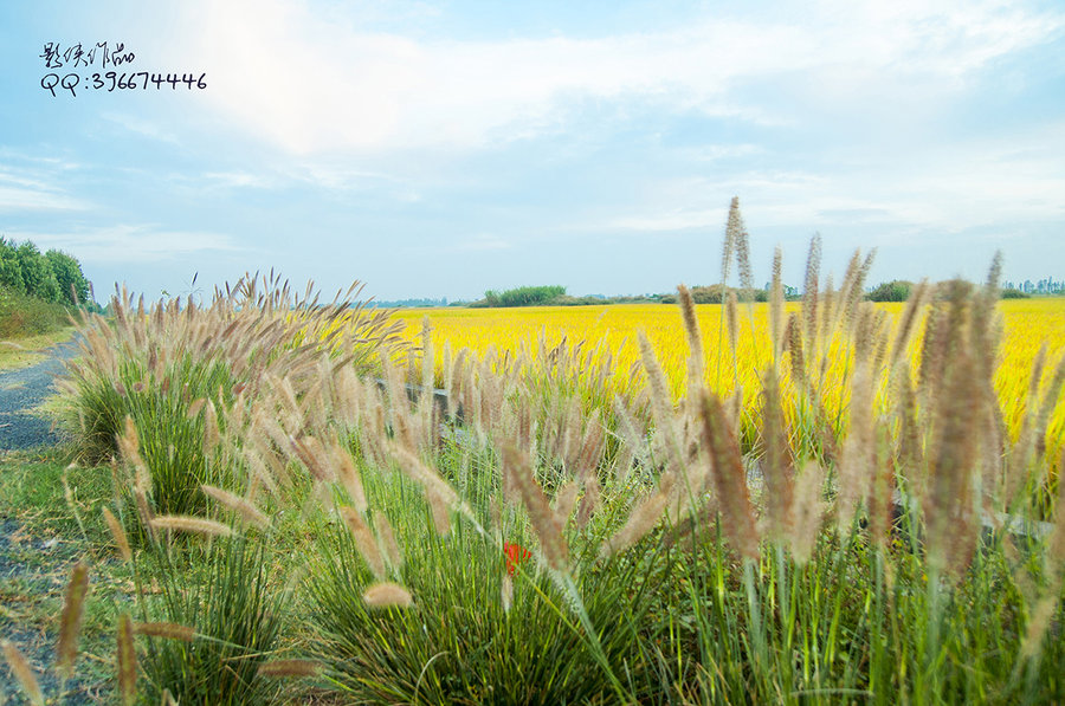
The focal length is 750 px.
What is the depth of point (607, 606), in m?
1.349
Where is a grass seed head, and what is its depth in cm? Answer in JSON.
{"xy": [191, 525], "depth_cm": 126.0}
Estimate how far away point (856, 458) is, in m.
0.867
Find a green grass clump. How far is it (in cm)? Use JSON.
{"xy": [471, 617], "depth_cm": 136.7}
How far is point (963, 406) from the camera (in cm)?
69.4
